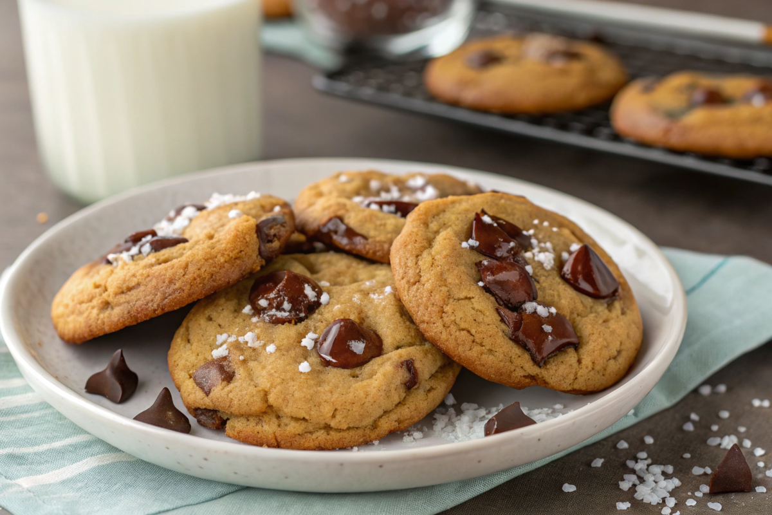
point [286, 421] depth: 28.9 cm
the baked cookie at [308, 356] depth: 30.0 cm
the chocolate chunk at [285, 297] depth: 30.9 cm
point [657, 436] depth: 32.0 cm
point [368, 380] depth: 29.4 cm
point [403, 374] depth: 29.5 cm
